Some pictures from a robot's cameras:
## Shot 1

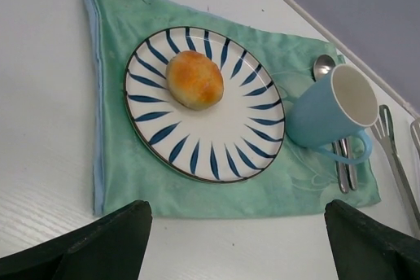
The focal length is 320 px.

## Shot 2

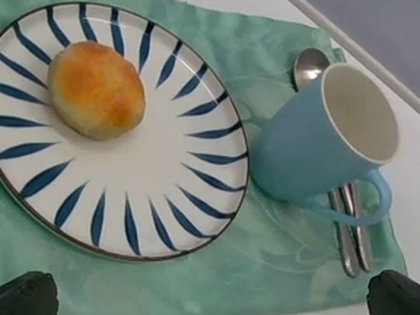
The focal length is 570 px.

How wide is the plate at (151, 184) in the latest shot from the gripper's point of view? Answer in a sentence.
For the plate at (151, 184) in the latest shot, the width is 8 inches.

